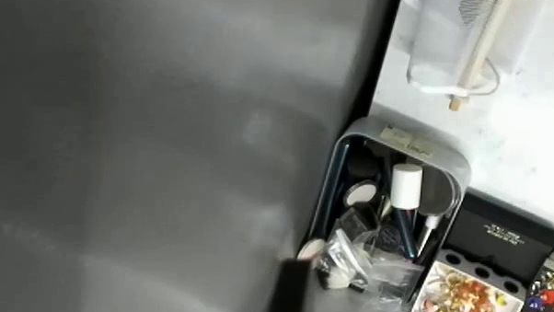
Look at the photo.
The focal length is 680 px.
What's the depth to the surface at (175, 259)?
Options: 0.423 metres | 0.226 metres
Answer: 0.423 metres
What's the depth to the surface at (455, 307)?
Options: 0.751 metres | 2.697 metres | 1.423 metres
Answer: 0.751 metres
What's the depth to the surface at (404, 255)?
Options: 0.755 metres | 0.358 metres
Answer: 0.755 metres
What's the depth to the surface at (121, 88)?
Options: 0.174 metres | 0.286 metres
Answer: 0.286 metres
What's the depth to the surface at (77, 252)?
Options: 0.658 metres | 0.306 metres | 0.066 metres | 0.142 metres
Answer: 0.306 metres
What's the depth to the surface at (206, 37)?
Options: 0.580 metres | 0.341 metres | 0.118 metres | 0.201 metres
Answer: 0.341 metres
